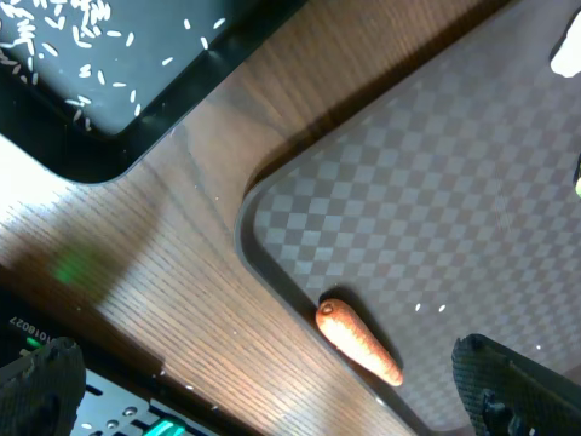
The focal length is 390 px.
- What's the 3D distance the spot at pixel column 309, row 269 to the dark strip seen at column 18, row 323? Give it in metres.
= 0.188
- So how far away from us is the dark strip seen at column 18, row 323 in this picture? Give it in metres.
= 0.224
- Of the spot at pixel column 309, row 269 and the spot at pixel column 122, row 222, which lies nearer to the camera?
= spot at pixel column 122, row 222
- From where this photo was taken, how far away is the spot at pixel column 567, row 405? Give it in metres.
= 0.065
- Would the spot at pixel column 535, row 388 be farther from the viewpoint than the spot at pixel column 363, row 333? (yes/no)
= no
